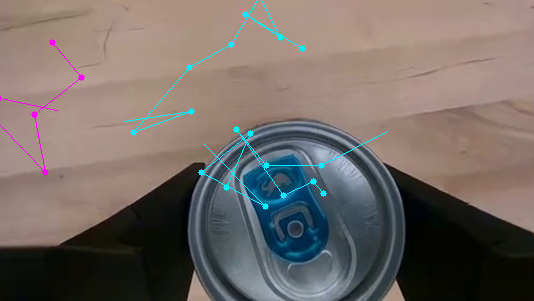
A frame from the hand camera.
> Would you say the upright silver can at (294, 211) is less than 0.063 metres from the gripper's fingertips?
Yes.
